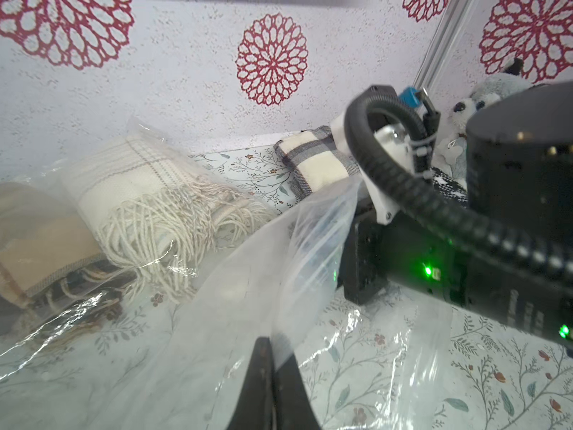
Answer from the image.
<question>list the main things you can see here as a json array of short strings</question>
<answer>["clear plastic bag", "cream fringed fabric", "folded tan and brown fabric", "folded checked fabric", "black robot arm", "black ribbed hose", "grey plush toy", "black gripper fingers", "floral-print surface"]</answer>
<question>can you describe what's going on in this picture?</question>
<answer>a black robot arm with green lights reaches in from the right, next to a clear plastic bag being held up in the middle. folded fabrics, some with long cream fringe, lie in clear plastic on the left, and another folded cloth sits near the back. it's all on a pale surface with a leafy floral print, and there's a grey plush toy behind the arm.</answer>
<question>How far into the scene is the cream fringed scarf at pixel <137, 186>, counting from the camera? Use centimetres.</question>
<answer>33.5</answer>
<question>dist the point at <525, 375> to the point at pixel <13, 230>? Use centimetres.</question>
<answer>63.1</answer>
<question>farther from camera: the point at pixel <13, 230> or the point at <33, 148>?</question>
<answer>point at <33, 148></answer>
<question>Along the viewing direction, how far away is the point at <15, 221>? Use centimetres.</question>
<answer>28.1</answer>
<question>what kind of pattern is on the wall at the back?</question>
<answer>red lacy round flower shapes</answer>
